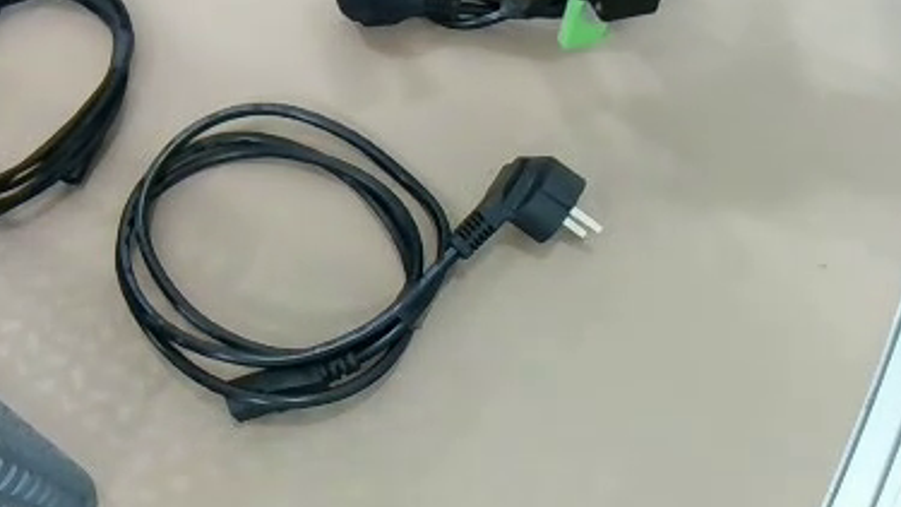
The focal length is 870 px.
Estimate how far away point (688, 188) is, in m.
0.423
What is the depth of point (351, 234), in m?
0.417
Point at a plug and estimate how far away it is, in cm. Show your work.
Pixel: (534, 193)
Edges: (516, 161), (527, 234)
Size in pixels = sqrt((527 - 516)**2 + (234 - 161)**2) = 74 px
Real size ~ 3.5 cm
Depth = focal length * real size / size in pixels = 870 * 3.5 / 74 = 41.1 cm
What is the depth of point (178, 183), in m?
0.427
